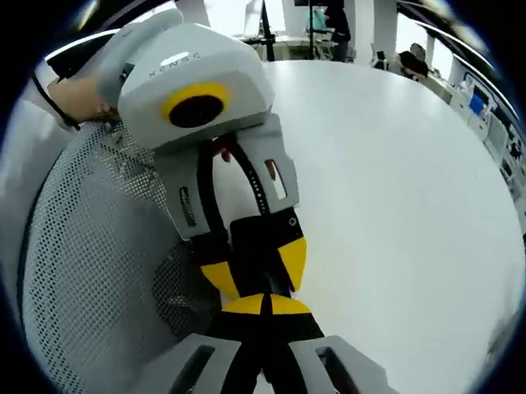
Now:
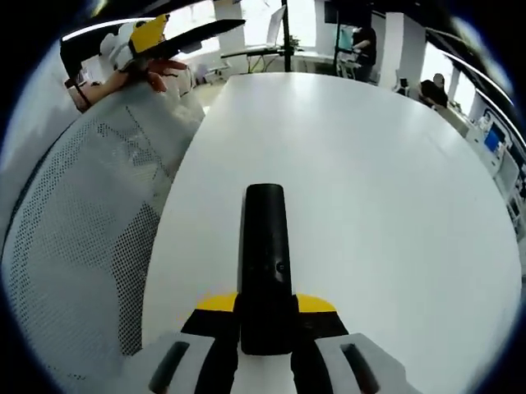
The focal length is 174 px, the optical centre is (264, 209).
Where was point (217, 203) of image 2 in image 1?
hidden
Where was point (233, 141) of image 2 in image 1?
hidden
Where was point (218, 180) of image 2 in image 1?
hidden
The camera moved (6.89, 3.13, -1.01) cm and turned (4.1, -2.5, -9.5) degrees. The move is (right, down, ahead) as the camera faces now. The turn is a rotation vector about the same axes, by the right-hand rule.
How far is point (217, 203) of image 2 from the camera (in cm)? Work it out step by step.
In image 1: hidden, so can't triangulate
Estimated depth ≈ 18.5 cm
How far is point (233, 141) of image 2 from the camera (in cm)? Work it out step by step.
In image 1: hidden, so can't triangulate
Estimated depth ≈ 25.1 cm
